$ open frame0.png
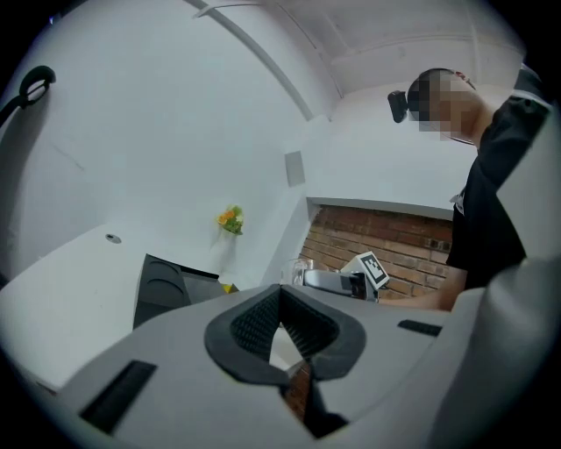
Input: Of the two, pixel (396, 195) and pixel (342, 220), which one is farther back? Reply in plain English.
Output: Between pixel (342, 220) and pixel (396, 195), the one that lies farther from the camera is pixel (342, 220).
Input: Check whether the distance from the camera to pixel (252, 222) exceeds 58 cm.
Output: Yes
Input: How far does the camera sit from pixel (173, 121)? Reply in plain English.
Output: Relative to the camera, pixel (173, 121) sits at a depth of 40.0 cm.
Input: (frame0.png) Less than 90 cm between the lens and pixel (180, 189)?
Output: Yes
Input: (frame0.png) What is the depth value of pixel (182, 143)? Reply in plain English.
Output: Measured from the camera, pixel (182, 143) is 46.0 cm away.
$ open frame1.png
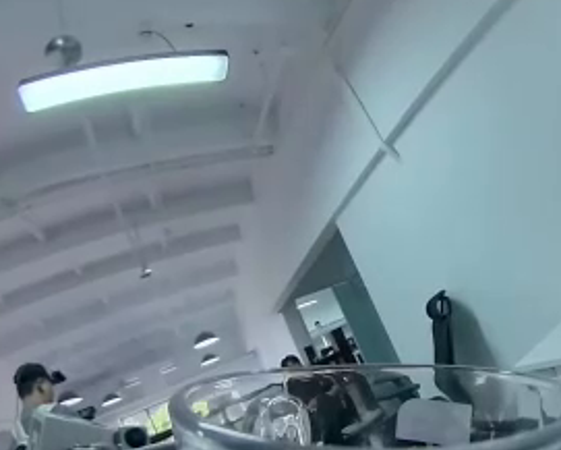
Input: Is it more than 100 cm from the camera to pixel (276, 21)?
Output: Yes
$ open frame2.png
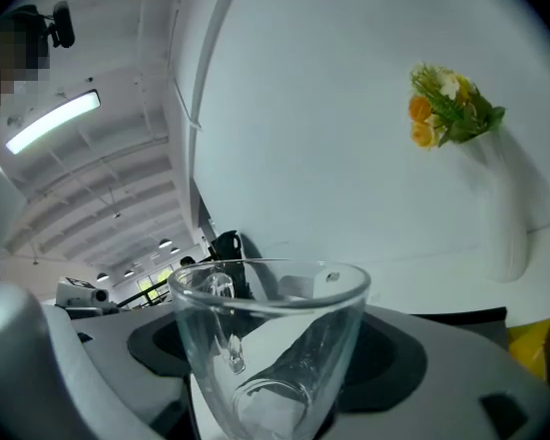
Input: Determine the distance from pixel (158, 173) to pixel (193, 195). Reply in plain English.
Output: Going straight from pixel (158, 173) to pixel (193, 195) covers 154.0 cm.
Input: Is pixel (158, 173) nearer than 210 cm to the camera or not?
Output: No
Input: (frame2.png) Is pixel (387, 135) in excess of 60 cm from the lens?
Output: No
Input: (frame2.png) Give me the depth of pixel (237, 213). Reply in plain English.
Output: The range from the camera to pixel (237, 213) is 113.1 cm.
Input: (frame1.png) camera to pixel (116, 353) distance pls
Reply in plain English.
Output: Pixel (116, 353) has a depth from the camera of 562.9 cm.
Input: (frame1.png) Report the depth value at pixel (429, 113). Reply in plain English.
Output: Pixel (429, 113) is at a depth of 155.5 cm.
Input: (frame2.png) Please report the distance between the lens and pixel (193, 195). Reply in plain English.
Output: From the lens, pixel (193, 195) is about 237.3 cm away.
